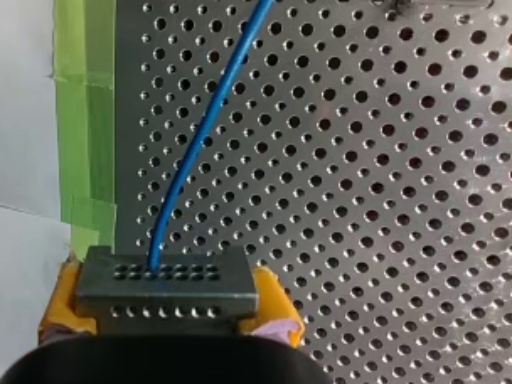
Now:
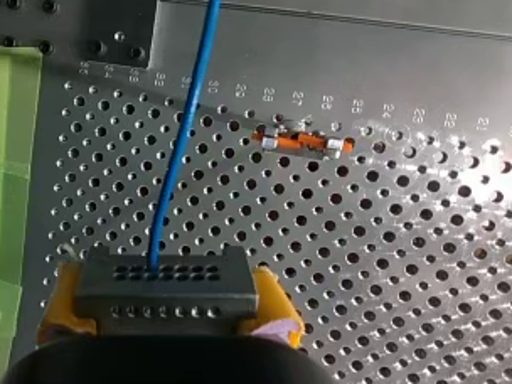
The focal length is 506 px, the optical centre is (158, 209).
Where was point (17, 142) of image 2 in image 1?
[98, 49]
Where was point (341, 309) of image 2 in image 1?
[475, 199]
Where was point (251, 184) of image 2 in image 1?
[365, 66]
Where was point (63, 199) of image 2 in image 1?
[151, 107]
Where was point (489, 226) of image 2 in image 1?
out of view
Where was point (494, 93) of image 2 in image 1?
out of view
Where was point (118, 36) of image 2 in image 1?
out of view
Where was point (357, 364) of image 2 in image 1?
[494, 259]
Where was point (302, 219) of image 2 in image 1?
[428, 101]
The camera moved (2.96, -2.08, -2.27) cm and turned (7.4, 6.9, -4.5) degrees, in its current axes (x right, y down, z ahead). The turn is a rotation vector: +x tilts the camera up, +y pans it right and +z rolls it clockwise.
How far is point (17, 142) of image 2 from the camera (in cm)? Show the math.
In image 1: (98, 49)
Lens distortion: small
Without the rotation = (98, 49) rotated by (-7.4, -6.9, 4.5) degrees = (48, 110)
Shift in y = 110 − 142 = -32 px
Pixels from centre = 110 − 209 = -99 px
Depth = (focal length × move down − pixels from centre × move ahead) ÷ shift = (506 × (-2.08) − (-99) × (-2.27)) ÷ (-32) = (-1052.48 − 224.73) ÷ (-32) = -1277.21 ÷ (-32) = 39.9 cm
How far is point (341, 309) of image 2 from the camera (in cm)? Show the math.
In image 1: (475, 199)
Lens distortion: small
Without the rotation = (475, 199) rotated by (-7.4, -6.9, 4.5) degrees = (395, 284)
Shift in x = 395 − 341 = 54 px
Pixels from centre = 395 − 158 = 237 px
Depth = (focal length × move right − pixels from centre × move ahead) ÷ shift = (506 × 2.96 − 237 × (-2.27)) ÷ 54 = (1497.76 − (-537.99)) ÷ 54 = 2035.75 ÷ 54 = 37.7 cm
